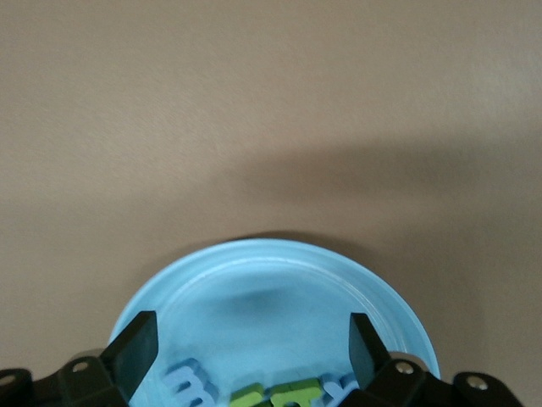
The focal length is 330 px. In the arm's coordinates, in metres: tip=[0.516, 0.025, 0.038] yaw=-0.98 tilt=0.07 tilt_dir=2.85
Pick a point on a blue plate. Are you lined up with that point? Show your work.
Blue plate: at (258, 309)
Going straight down, the gripper lands at: (260, 298)
Error right in the picture ~ -0.001 m
Error up in the picture ~ -0.007 m
Picture right, in the arm's axes = (cos(yaw), sin(yaw)) = (cos(-0.98), sin(-0.98)) = (0.557, -0.830)
Picture up, in the arm's axes = (-sin(yaw), cos(yaw)) = (0.830, 0.557)
Move = error right * picture right + error up * picture up = -0.001 * (0.557, -0.830) + (-0.007) * (0.830, 0.557) = (-0.006, -0.003) m
Target = tip + move = (0.516, 0.025) + (-0.006, -0.003) = (0.510, 0.022) m
Distance to move = sqrt((-0.006)**2 + (-0.003)**2) = 0.007 m
Lined up (within 0.02 m)? 0.007 < 0.02, so yes
